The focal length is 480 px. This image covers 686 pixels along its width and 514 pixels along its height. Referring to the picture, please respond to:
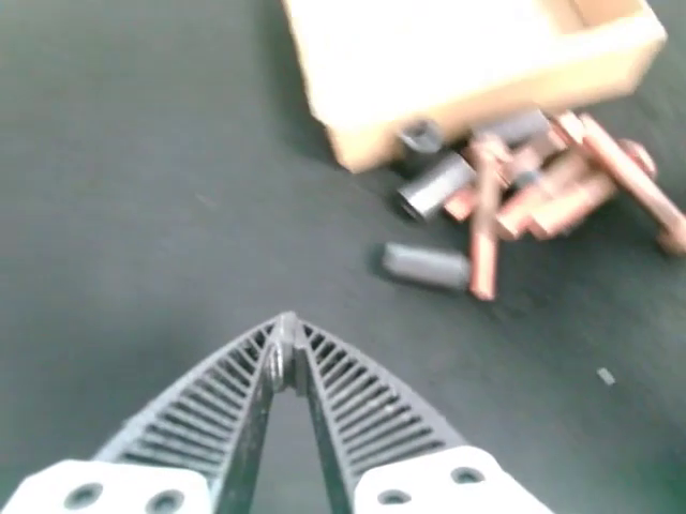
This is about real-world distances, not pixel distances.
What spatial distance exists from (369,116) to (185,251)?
12.2 centimetres

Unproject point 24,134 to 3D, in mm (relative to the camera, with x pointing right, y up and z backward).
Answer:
(-215, 81, -326)

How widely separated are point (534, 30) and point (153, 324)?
0.255m

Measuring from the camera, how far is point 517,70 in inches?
8.69

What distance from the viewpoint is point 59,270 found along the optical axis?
0.914 ft

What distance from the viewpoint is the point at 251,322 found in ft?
0.782

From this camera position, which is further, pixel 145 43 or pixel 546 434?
pixel 145 43

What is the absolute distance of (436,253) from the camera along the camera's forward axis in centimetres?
22.1

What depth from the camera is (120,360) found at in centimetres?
24.8

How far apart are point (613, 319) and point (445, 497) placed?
0.163m

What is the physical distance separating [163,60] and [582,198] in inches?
10.50

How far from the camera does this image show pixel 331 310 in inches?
9.08

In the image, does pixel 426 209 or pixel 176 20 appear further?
pixel 176 20

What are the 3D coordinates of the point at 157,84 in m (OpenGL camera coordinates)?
(-0.120, 0.110, -0.312)

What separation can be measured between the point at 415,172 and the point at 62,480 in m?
0.205

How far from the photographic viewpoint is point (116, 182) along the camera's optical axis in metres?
0.291

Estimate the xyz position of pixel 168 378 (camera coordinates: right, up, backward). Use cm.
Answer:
(-8.6, -6.1, -23.8)

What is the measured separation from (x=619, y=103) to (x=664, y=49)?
3.8 centimetres

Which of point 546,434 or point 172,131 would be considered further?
point 172,131

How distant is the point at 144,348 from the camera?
0.812ft

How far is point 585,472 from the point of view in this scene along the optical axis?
0.603 ft
